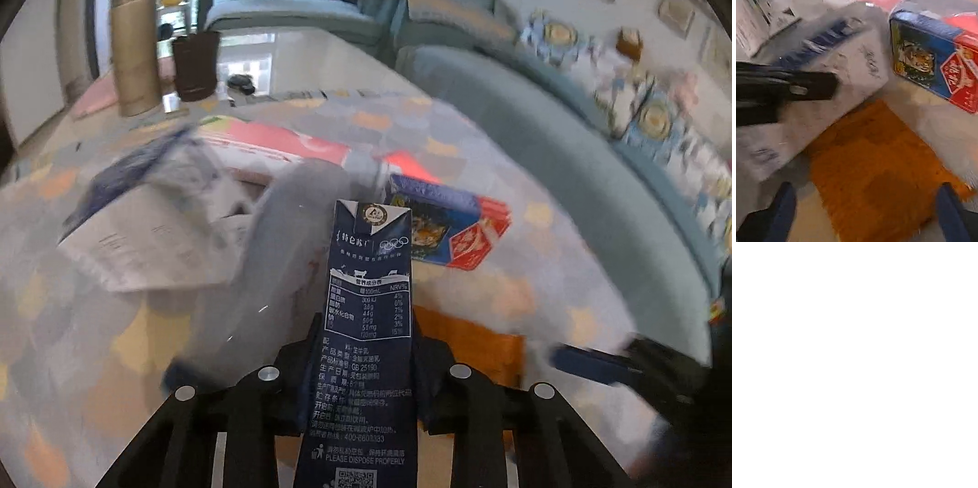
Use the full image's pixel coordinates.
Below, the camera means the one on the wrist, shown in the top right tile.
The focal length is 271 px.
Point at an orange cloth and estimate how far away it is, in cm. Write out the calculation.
Location: (877, 184)
Edges: (826, 211), (926, 143)
Span in the image = sqrt((926 - 826)**2 + (211 - 143)**2) = 121 px
True span ~ 8.1 cm
Depth = focal length * true span / span in the image = 271 * 8.1 / 121 = 18.1 cm
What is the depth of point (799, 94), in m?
0.151
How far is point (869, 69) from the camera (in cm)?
19.2
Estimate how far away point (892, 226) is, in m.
0.148
